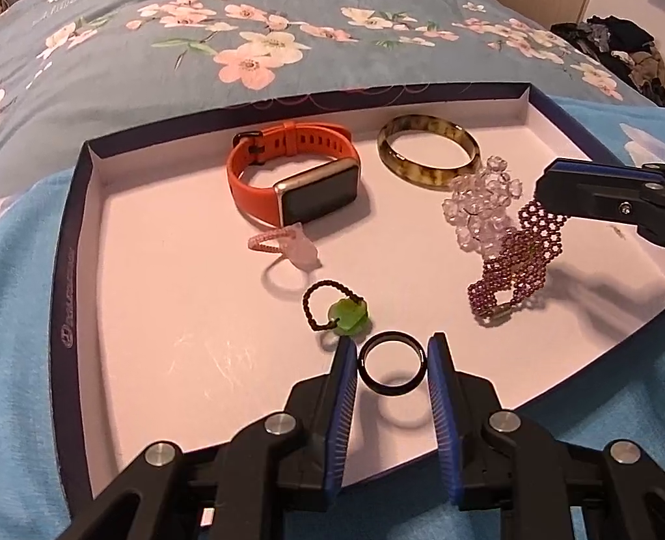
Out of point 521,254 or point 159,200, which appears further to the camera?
point 159,200

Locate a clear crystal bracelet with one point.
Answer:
(480, 210)

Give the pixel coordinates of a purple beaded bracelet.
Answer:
[516,262]

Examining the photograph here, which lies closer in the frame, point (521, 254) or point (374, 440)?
point (374, 440)

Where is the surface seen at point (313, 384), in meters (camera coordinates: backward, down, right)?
(-0.101, 0.029, -0.005)

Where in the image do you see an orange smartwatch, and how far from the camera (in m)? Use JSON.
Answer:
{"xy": [295, 181], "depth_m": 0.168}

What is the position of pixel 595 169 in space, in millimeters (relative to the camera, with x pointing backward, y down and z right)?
(-130, -39, 102)

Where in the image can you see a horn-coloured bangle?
(428, 149)

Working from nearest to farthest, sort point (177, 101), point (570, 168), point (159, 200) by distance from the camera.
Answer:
point (570, 168), point (159, 200), point (177, 101)

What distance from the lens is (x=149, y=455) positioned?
70 mm

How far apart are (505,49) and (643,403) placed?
66.8 cm

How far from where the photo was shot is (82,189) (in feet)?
0.547

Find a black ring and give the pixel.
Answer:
(390, 363)

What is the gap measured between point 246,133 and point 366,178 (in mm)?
68

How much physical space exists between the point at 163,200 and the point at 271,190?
0.222ft

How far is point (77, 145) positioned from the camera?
31.7cm

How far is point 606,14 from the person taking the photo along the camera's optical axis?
1.230m

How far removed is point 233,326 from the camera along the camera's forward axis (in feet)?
0.504

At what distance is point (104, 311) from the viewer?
153 mm

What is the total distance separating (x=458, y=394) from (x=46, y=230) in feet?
0.689

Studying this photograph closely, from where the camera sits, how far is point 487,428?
2.95 inches

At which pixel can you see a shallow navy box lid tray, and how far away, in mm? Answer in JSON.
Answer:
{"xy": [80, 243], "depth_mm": 155}

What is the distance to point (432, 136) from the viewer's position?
23.9 cm
